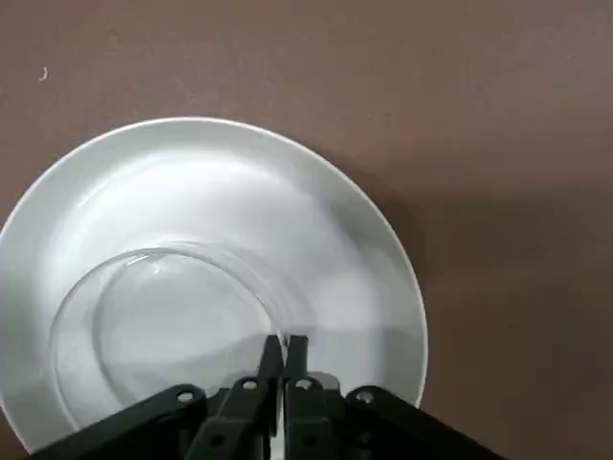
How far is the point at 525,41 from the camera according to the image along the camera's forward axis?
0.478 ft

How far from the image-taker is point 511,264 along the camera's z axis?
0.159m

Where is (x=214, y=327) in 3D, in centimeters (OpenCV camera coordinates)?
(-4.2, 4.1, 16.7)

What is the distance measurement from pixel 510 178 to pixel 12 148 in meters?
0.218

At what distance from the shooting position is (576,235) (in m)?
0.156

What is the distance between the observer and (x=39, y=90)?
16.1 centimetres

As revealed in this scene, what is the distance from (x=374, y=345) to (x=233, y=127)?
0.344 feet

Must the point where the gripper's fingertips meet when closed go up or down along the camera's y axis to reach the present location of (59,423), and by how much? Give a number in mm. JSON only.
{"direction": "down", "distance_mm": 36}

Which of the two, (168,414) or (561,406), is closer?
(168,414)

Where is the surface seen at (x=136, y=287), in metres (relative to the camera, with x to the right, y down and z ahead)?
(-0.077, 0.023, 0.166)

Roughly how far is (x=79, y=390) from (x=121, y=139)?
0.120m

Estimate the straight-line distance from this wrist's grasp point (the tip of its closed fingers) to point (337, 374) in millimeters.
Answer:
24

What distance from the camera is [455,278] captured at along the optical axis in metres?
0.162

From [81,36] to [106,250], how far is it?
91 mm

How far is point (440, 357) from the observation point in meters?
0.167

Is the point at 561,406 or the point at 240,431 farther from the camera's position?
the point at 561,406

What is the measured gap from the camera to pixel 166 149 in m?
0.150

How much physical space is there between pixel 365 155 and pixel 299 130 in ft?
0.097

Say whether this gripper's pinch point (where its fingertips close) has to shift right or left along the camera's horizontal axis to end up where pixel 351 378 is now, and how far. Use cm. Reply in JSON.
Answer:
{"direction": "right", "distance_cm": 2.7}

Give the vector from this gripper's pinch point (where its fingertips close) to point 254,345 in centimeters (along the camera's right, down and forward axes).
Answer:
(-1.6, -0.1, 1.1)

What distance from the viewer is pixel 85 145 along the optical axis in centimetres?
14.2

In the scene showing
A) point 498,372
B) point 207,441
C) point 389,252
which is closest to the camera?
point 207,441

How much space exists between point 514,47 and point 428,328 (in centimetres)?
12.1

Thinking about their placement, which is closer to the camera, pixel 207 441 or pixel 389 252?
pixel 207 441

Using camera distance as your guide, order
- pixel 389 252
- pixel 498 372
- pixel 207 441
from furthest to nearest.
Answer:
pixel 498 372, pixel 389 252, pixel 207 441

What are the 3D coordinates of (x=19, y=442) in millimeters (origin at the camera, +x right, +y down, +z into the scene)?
(-146, 105, 187)

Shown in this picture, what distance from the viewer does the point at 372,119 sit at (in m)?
0.154
